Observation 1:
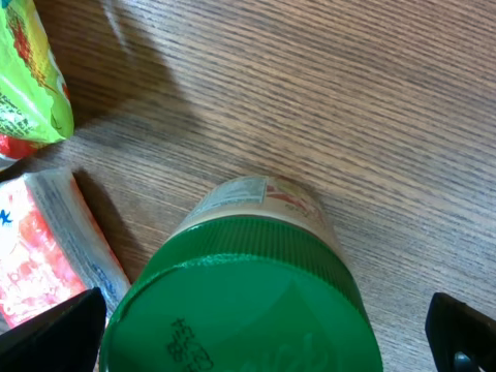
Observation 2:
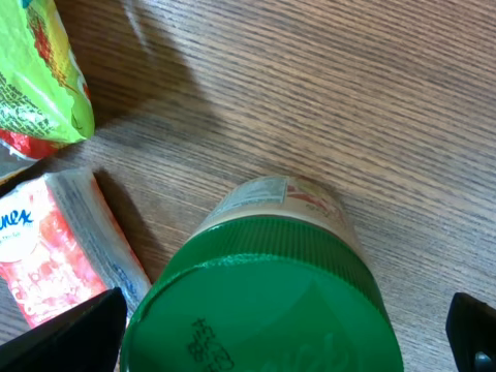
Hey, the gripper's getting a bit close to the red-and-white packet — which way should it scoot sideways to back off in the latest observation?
Right.
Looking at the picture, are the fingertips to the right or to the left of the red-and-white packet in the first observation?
Right.
